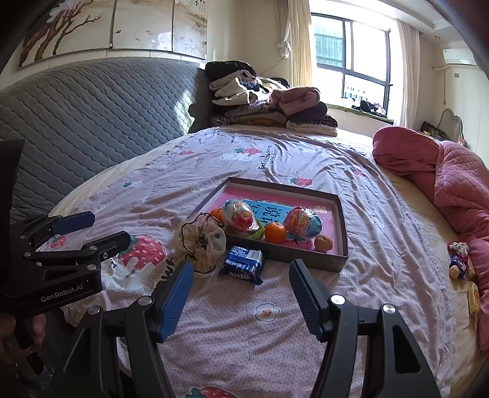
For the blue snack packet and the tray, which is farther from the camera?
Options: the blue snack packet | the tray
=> the tray
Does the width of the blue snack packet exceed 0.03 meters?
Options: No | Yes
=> Yes
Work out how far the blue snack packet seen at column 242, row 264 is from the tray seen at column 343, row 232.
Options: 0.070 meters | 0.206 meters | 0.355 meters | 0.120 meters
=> 0.206 meters
